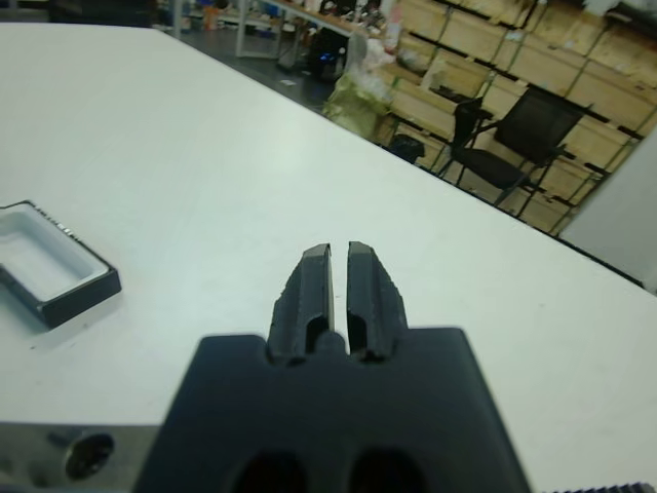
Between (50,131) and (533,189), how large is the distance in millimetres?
2585

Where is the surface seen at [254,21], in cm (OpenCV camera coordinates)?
(-122.9, -349.8, 435.6)

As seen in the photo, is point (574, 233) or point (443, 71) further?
point (443, 71)

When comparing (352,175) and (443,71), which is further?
(443,71)

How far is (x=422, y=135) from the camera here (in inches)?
100.76

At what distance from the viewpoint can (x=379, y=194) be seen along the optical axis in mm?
465

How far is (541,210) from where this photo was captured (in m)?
2.378

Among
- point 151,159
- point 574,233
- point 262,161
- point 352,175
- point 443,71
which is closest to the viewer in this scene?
point 151,159

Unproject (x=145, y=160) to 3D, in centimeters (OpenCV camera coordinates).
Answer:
(-22.6, -12.0, 35.3)

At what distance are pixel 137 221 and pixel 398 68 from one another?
2.934 meters

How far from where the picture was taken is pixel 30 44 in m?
0.516

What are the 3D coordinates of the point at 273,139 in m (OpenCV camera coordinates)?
(-0.108, -0.204, 0.500)

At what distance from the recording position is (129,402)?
0.174m

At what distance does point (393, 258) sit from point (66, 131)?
41.3 centimetres

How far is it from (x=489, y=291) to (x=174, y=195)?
37.1 centimetres

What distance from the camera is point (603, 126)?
2.032 m

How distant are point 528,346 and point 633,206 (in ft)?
7.884

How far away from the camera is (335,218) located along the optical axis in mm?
381

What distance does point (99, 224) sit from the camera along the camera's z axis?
0.265 meters

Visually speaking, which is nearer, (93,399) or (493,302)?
(93,399)

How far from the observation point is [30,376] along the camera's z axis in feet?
0.548

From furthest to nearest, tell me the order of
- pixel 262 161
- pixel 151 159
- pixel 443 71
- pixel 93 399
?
pixel 443 71 > pixel 262 161 > pixel 151 159 > pixel 93 399

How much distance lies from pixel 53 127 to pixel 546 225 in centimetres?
284.7
